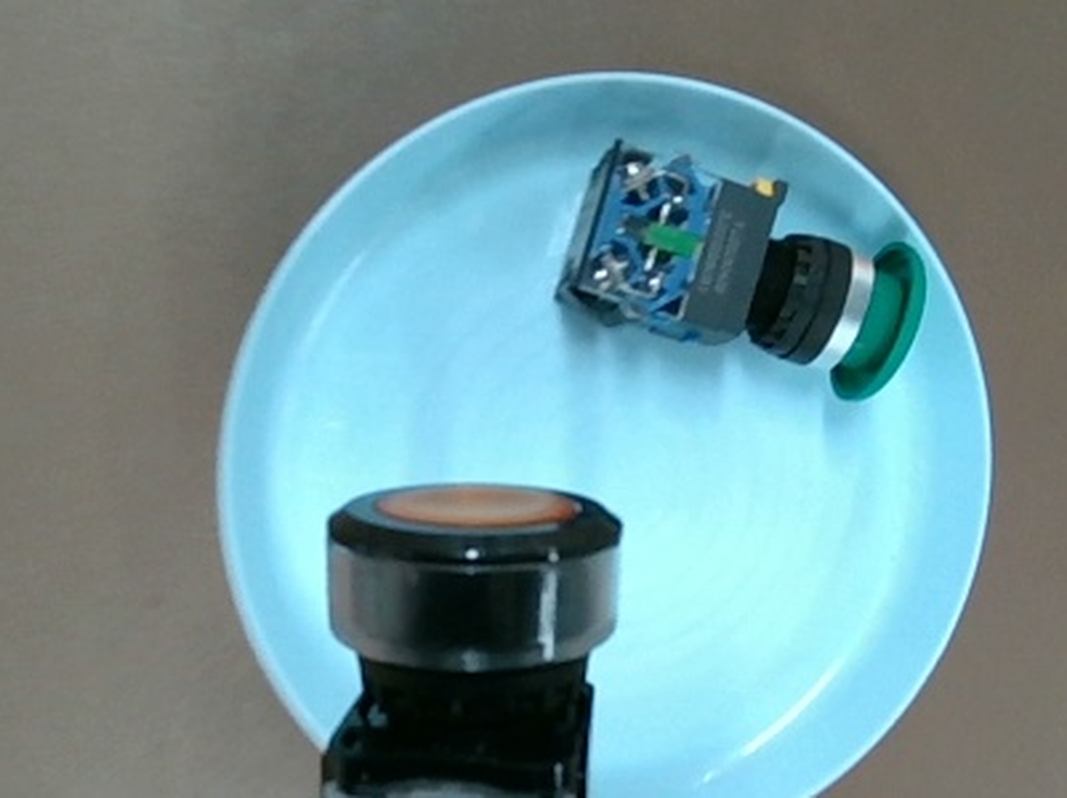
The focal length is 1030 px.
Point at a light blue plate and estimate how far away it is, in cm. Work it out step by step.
Position in the image: (804, 528)
Opposite edges: (253, 321), (970, 576)
Size in the image = √((970 - 253)² + (576 - 321)²) = 761 px
Physical size ≈ 18.2 cm
Distance from the camera = focal length × physical size / size in the image = 1030 × 18.2 / 761 = 24.6 cm
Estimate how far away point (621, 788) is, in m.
0.256
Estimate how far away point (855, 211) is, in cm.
24.1
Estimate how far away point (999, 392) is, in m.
0.271
